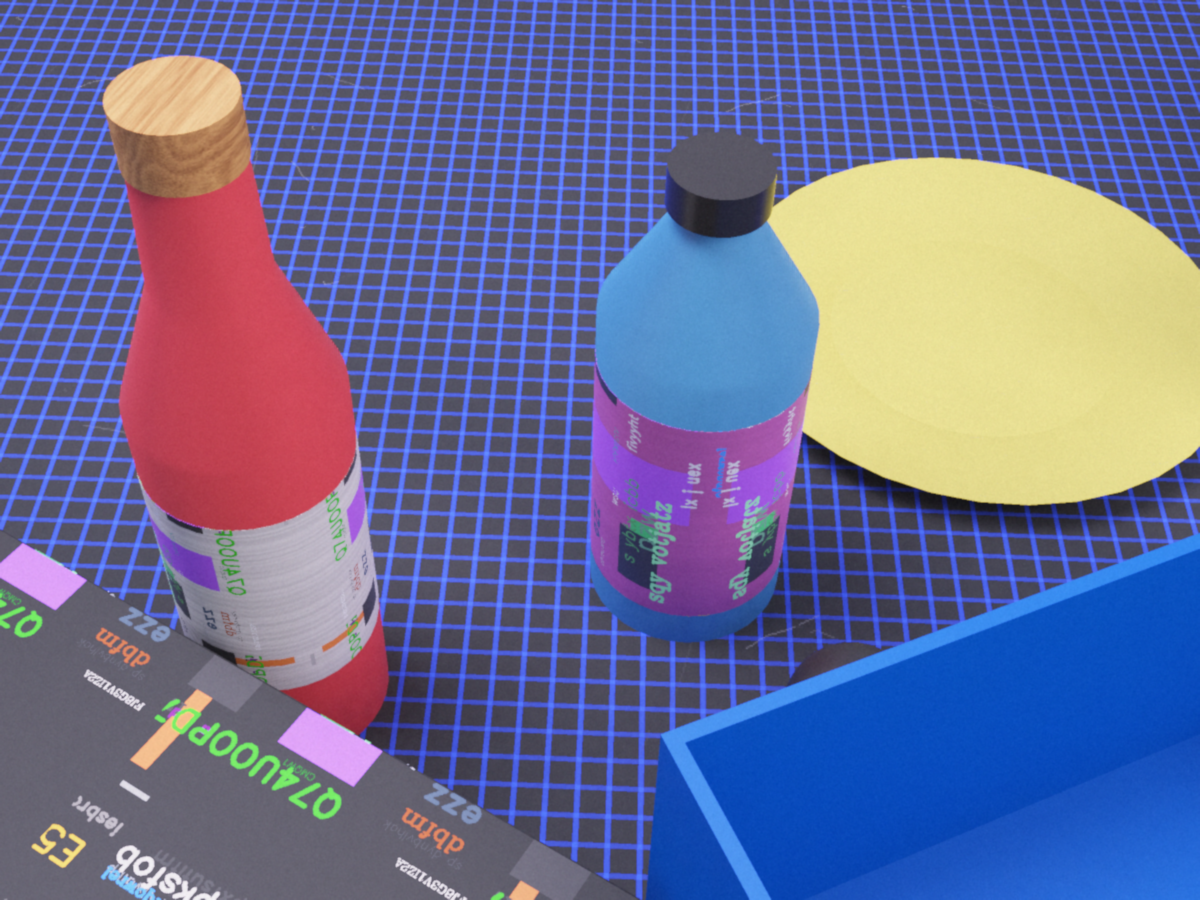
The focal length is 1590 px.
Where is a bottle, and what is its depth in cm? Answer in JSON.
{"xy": [240, 407], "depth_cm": 39.4}
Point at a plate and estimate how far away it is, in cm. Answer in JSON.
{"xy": [994, 331], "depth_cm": 63.8}
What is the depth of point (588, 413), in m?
0.61
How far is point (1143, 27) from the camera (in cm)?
79.6
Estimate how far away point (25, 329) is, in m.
0.63
